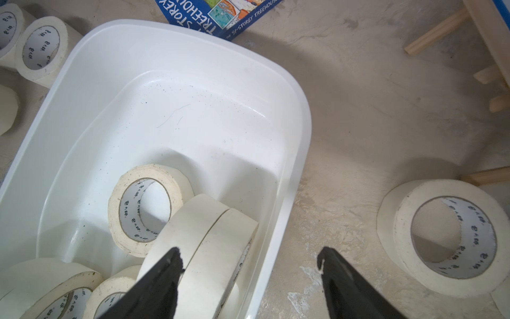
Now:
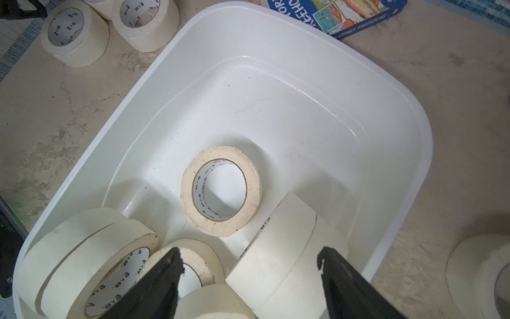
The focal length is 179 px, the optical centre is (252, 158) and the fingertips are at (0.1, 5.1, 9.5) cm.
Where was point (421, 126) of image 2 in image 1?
[298, 100]
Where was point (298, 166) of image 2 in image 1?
[225, 164]
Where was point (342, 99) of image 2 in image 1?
[245, 91]
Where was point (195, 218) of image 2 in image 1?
[127, 245]
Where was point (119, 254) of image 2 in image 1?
[38, 305]
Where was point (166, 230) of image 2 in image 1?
[112, 263]
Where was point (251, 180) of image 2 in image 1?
[173, 192]
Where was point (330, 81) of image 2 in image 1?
[228, 75]
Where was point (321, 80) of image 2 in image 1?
[222, 76]
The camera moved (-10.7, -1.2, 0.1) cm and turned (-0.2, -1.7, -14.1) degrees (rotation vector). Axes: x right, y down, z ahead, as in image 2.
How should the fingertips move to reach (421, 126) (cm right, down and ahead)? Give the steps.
Match in image 1: (298, 100)
Lens distortion: small
Corrected for the turn = (298, 100) rotated by (0.2, 1.7, 14.1) degrees = (317, 113)
Parallax in x = 317 - 421 = -104 px
Pixels from centre = 317 - 252 = 65 px
Depth = (focal length × move right - pixels from centre × move ahead) / parallax = (179 × (-10.7) - 65 × 0.1) / (-104) = (-1915.3 - 6.5) / (-104) = -1921.8 / (-104) = 18.5 cm
Right of the camera ≈ 17.5 cm
Down from the camera ≈ -3.1 cm
Offset = (right, down, depth) - fingertips = (17.5, -3.1, 18.5) - (0.1, 5.1, 9.5) = (17.4, -8.2, 9.0) cm
If I closed now, would that point be between the fingertips? no
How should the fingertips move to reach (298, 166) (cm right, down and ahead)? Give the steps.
Match in image 1: (225, 164)
Lens distortion: small
Corrected for the turn = (225, 164) rotated by (0.2, 1.7, 14.1) degrees = (230, 157)
Parallax in x = 230 - 298 = -68 px
Pixels from centre = 230 - 252 = -22 px
Depth = (focal length × move right - pixels from centre × move ahead) / parallax = (179 × (-10.7) - (-22) × 0.1) / (-68) = (-1915.3 - (-2.2)) / (-68) = -1913.1 / (-68) = 28.1 cm
Right of the camera ≈ 7.4 cm
Down from the camera ≈ 1.3 cm
Offset = (right, down, depth) - fingertips = (7.4, 1.3, 28.1) - (0.1, 5.1, 9.5) = (7.3, -3.8, 18.6) cm
If I closed now, would that point be between the fingertips? no
